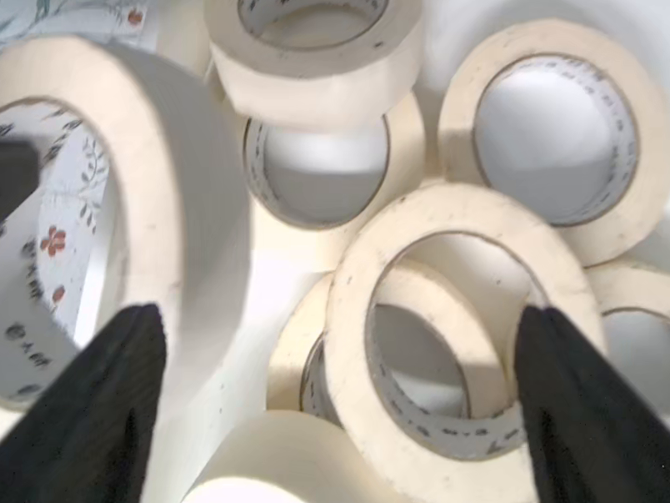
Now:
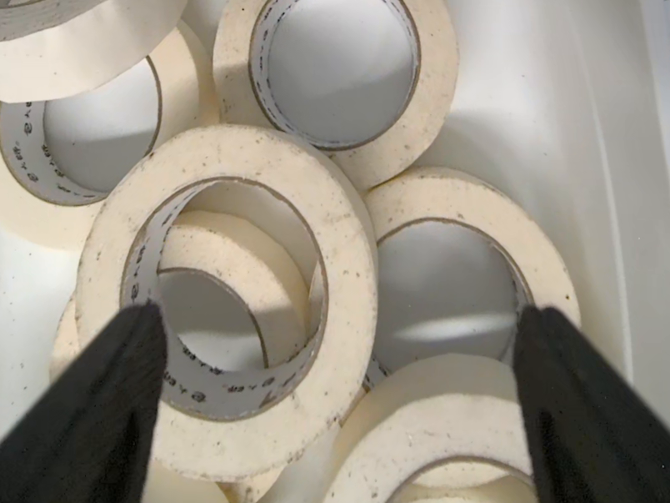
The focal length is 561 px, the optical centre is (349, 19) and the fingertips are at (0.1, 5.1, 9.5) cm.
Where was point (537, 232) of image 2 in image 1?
out of view
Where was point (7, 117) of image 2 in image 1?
[250, 139]
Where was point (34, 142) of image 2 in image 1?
[259, 164]
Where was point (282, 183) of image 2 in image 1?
[522, 248]
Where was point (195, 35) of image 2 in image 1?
[420, 96]
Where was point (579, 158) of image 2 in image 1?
out of view
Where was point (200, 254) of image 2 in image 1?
[414, 297]
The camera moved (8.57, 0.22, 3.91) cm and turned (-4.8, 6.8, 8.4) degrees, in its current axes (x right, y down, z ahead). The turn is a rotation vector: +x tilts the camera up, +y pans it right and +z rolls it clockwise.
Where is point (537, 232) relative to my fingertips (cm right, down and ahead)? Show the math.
Match in image 1: out of view, so can't triangulate
Depth ~ 24.8 cm
Right of the camera ~ 8.4 cm
Down from the camera ~ 8.8 cm
Offset = (right, down, depth) - fingertips = (8.4, 8.8, 24.8) - (0.1, 5.1, 9.5) = (8.3, 3.7, 15.3) cm
Would closing now pinch that exact spot? no
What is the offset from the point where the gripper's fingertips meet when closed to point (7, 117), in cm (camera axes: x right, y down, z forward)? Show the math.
Match in image 1: (250, 139)
Lens distortion: small
With the camera's turn undone = (250, 139) rotated by (4.8, -6.8, -8.4) degrees = (197, 111)
Parallax in x = 197 - 7 = 190 px
Pixels from centre = 197 - 349 = -152 px
Depth = (focal length * move right - pixels from centre * move ahead) / parallax = (561 * 8.57 - (-152) * 3.91) / 190 = (4807.77 - (-594.32)) / 190 = 5402.09 / 190 = 28.4 cm
Right of the camera ~ -17.3 cm
Down from the camera ~ 4.6 cm
Offset = (right, down, depth) - fingertips = (-17.3, 4.6, 28.4) - (0.1, 5.1, 9.5) = (-17.4, -0.5, 18.9) cm
Would closing now pinch that exact spot? no
